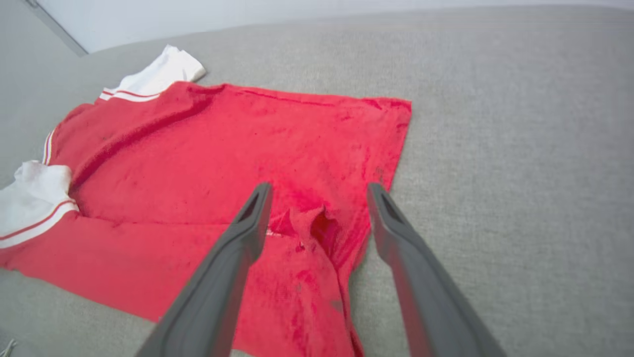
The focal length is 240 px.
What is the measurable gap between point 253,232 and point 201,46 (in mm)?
419

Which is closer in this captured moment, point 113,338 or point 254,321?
point 254,321

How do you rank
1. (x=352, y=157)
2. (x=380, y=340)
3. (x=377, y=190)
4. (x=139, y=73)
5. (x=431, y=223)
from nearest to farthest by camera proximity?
(x=377, y=190) → (x=380, y=340) → (x=431, y=223) → (x=352, y=157) → (x=139, y=73)

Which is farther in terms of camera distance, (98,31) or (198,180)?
(98,31)

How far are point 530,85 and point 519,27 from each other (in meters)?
0.112

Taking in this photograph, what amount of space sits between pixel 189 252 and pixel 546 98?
32.4 centimetres

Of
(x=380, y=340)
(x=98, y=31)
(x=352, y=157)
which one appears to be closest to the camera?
(x=380, y=340)

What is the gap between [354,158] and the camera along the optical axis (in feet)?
0.660

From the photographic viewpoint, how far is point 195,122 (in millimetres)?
266

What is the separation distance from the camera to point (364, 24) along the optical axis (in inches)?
13.00

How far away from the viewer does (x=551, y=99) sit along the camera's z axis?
200 mm

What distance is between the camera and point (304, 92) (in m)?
0.261

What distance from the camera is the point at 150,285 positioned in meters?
0.184

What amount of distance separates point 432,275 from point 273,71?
292mm

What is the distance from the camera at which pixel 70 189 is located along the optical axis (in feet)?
0.830

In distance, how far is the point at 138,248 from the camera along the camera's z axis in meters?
0.193

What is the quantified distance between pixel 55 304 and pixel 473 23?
532 mm

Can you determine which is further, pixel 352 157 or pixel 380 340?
pixel 352 157

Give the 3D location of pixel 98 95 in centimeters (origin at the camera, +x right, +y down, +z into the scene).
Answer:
(-33.9, -12.5, 36.5)

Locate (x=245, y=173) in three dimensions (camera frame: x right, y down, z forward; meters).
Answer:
(-0.062, -0.001, 0.215)

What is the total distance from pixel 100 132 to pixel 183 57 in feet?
0.502

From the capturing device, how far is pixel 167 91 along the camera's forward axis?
0.272 metres

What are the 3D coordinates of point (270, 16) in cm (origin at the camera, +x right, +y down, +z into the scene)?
(-10.4, -37.0, 55.8)
